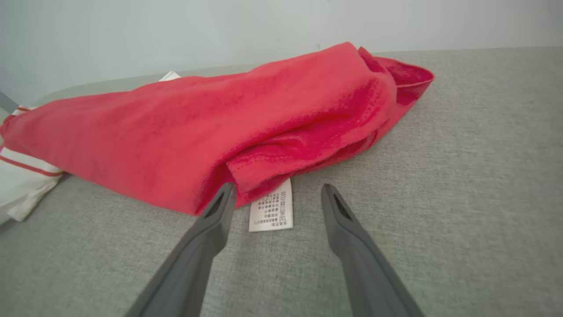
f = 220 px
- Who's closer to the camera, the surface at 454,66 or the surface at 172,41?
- I'd say the surface at 454,66.
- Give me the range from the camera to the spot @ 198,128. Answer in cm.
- It's roughly 13.1cm from the lens.
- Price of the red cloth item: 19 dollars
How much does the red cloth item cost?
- The red cloth item costs 19 dollars.
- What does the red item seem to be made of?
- It seems to be made of soft fabric.
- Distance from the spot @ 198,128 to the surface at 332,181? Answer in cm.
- ~9.0cm
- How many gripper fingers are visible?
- Two fingers
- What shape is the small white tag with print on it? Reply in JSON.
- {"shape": "rectangle"}
